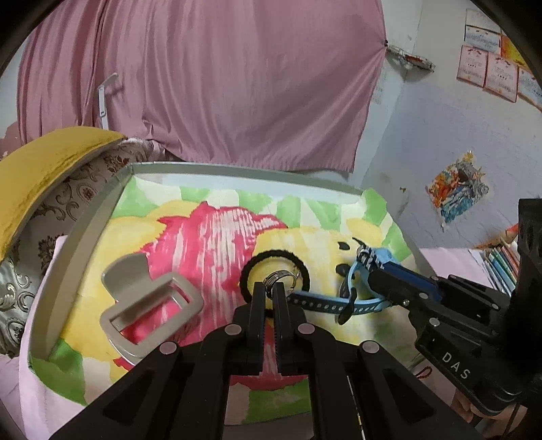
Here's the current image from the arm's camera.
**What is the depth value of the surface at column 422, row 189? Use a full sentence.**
Along the camera's viewing axis, the surface at column 422, row 189 is 91.0 cm out.

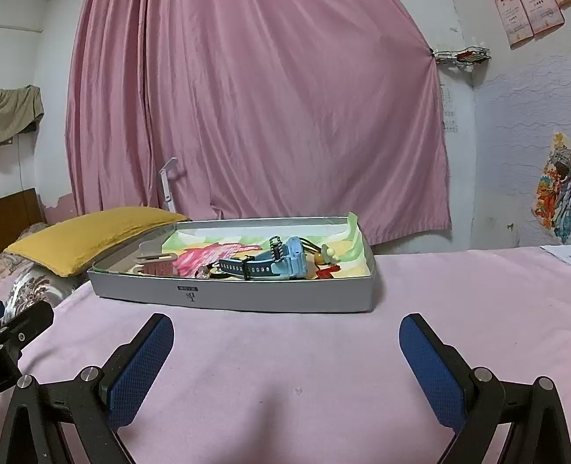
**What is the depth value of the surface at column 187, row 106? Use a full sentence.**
Along the camera's viewing axis, the surface at column 187, row 106 is 132.0 cm out.

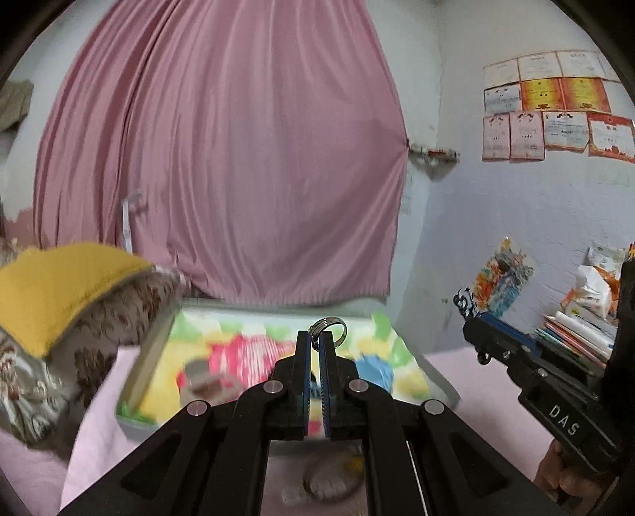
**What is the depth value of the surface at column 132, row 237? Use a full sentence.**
Along the camera's viewing axis, the surface at column 132, row 237 is 104.4 cm out.

